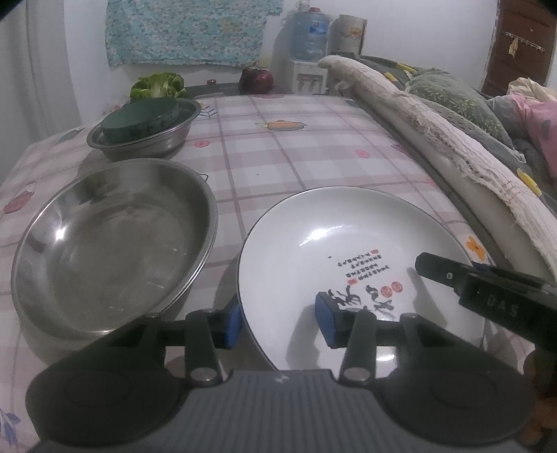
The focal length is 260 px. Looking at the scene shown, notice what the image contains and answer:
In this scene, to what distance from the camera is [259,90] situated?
0.59 metres

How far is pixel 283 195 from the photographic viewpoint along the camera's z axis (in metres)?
0.26

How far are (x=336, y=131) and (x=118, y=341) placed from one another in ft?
1.32

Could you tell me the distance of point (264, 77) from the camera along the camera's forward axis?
58.0 cm

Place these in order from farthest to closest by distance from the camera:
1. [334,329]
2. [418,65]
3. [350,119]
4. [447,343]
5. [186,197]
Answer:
[418,65]
[350,119]
[186,197]
[334,329]
[447,343]

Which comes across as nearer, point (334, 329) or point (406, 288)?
point (334, 329)

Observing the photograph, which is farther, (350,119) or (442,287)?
(350,119)

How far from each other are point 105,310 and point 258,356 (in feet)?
0.40

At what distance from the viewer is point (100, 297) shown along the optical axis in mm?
164

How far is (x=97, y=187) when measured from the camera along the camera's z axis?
8.41 inches

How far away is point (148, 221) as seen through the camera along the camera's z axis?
221mm

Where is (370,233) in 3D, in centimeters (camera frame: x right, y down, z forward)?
(7.8, -0.4, 21.5)

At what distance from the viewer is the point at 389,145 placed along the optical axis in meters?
0.37

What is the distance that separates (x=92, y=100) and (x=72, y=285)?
73.20 inches

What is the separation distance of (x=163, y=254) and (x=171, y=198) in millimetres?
59

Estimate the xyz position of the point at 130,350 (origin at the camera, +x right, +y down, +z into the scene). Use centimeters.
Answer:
(-4.5, 3.4, 6.3)

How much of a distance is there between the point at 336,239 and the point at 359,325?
125mm

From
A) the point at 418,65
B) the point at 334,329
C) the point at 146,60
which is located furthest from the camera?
the point at 418,65

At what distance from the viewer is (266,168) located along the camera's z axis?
0.29 m

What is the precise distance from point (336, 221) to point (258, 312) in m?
0.11

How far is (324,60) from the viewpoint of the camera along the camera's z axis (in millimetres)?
709

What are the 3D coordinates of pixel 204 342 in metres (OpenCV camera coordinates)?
(-0.025, 0.034, 0.077)

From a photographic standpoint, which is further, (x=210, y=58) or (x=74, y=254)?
(x=210, y=58)
